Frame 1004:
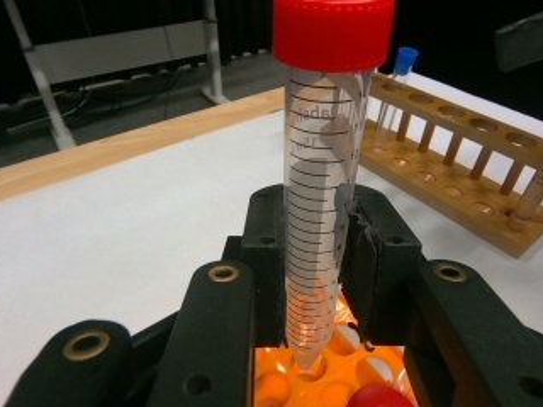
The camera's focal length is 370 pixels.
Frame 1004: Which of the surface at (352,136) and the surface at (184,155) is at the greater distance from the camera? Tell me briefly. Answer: That's the surface at (184,155).
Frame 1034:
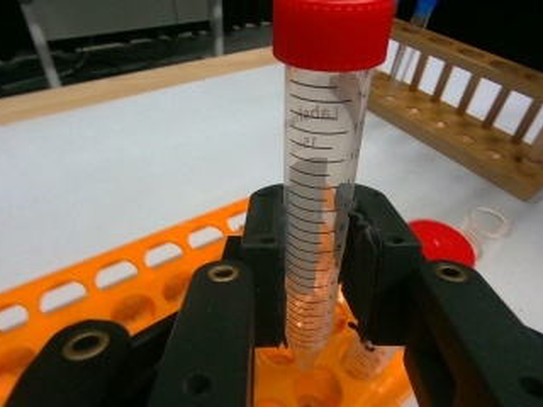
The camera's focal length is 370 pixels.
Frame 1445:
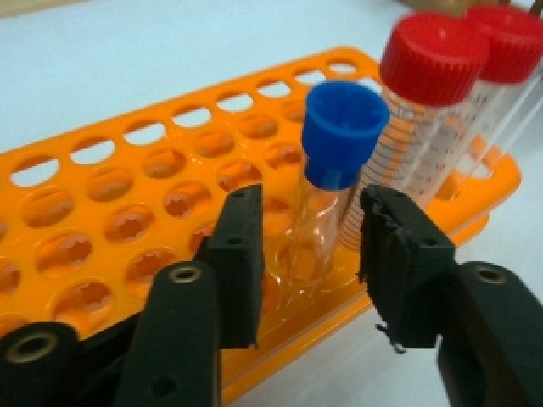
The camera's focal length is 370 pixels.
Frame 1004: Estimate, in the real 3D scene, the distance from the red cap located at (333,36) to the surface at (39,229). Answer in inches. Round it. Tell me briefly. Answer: Best guess: 13 inches.
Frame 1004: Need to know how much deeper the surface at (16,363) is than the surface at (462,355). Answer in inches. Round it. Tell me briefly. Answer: My estimate is 7 inches.
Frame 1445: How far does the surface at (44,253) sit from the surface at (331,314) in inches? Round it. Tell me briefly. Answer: Straight line: 4 inches.
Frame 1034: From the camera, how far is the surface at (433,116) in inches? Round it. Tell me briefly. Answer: Its depth is about 15 inches.
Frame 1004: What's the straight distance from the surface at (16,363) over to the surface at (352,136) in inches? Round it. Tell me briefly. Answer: Roughly 10 inches in a straight line.
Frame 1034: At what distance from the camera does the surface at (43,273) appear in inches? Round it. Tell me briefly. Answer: That's 9 inches.
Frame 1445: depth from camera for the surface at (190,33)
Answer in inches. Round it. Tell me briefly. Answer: Roughly 12 inches.
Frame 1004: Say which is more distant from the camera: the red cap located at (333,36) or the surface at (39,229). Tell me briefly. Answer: Farther: the surface at (39,229)
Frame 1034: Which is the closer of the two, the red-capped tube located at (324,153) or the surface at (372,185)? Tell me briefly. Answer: The red-capped tube located at (324,153), I think.
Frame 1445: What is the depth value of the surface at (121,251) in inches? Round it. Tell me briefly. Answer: I'd say 5 inches.
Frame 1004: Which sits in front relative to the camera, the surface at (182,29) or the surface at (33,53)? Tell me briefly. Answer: The surface at (33,53), I think.
